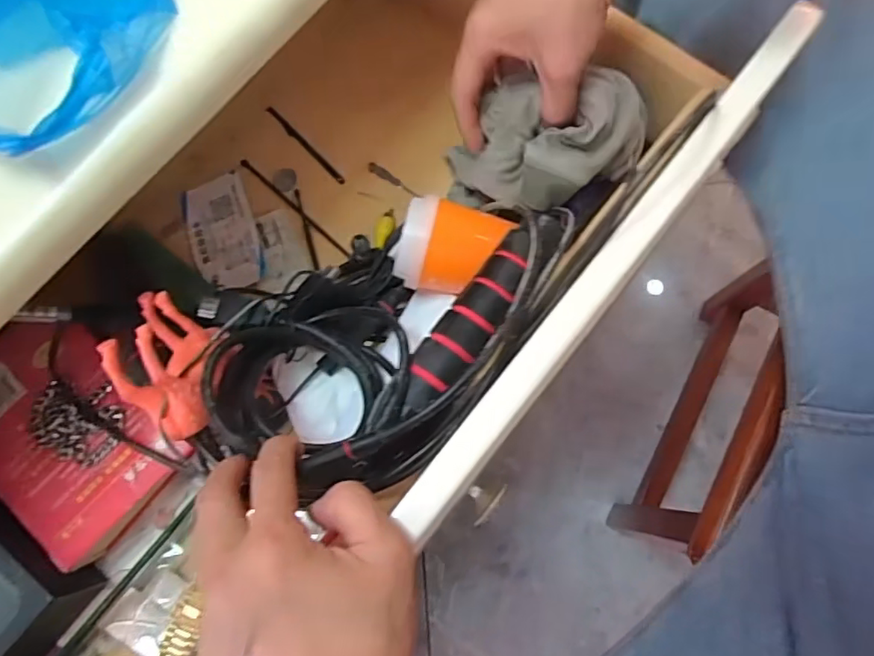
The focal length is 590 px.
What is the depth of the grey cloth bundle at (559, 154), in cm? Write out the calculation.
Edge pixels: (447, 152), (642, 152)
True span ≈ 12.3 cm
Apparent span = 642 − 447 = 195 px
Distance = focal length × true span / apparent span = 590 × 12.3 / 195 = 37.2 cm
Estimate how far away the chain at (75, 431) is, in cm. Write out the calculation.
Edge pixels: (28, 424), (124, 424)
True span ≈ 5.6 cm
Apparent span = 124 − 28 = 96 px
Distance = focal length × true span / apparent span = 590 × 5.6 / 96 = 34.4 cm
